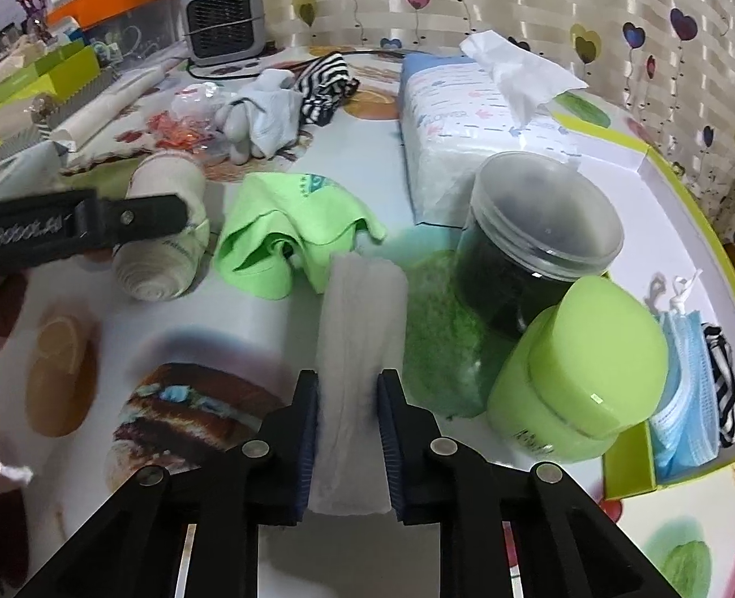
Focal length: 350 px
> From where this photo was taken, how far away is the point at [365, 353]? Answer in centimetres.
12.1
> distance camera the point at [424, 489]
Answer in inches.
2.7
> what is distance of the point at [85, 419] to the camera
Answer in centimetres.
12.2
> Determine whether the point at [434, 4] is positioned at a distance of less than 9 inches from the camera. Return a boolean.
false
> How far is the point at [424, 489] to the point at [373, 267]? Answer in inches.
3.7
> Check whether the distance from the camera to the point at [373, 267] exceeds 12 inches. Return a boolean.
false
